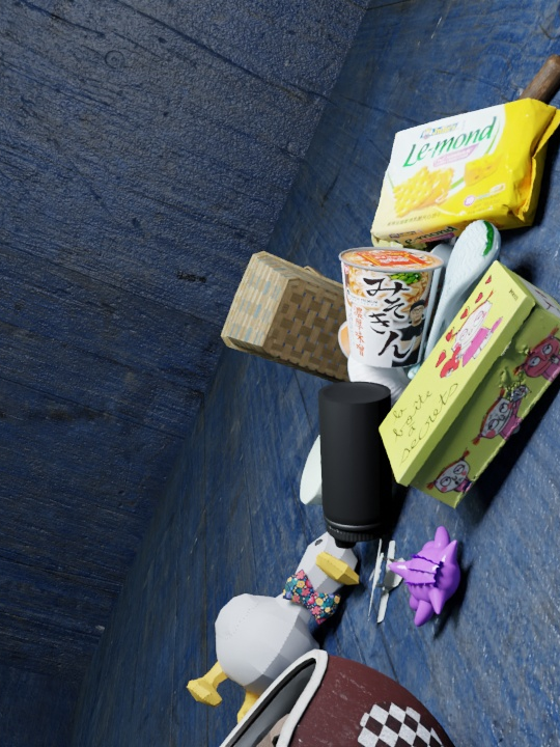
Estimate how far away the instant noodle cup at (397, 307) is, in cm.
113.0
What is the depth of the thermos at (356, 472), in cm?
114.6
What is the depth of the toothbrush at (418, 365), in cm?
119.6
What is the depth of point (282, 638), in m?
1.17
